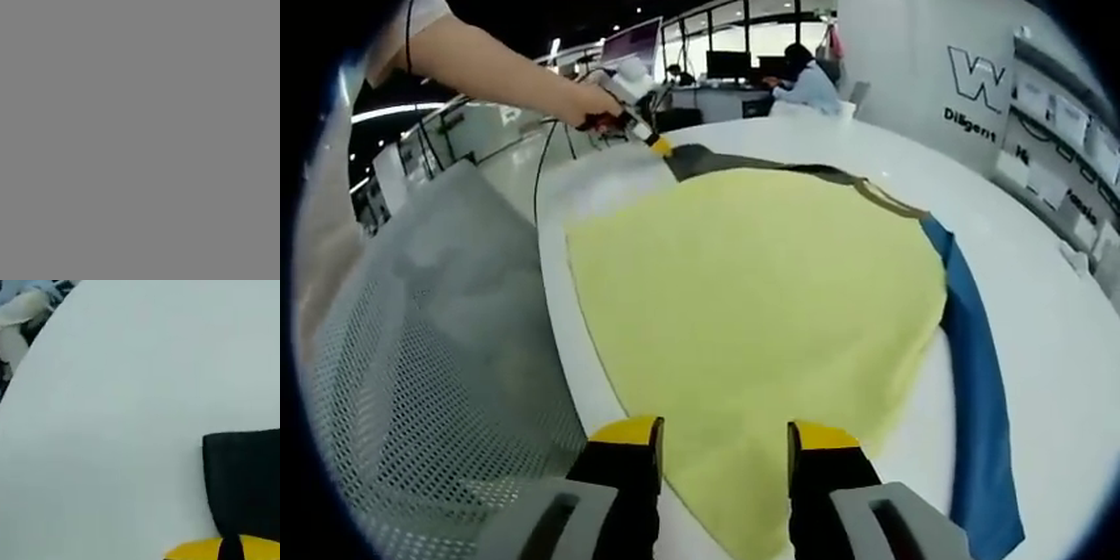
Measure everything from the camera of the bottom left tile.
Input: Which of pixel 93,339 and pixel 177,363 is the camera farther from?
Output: That's pixel 93,339.
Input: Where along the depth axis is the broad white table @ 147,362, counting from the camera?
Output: 254 mm from the camera.
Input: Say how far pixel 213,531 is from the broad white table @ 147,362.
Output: I get 182 mm.
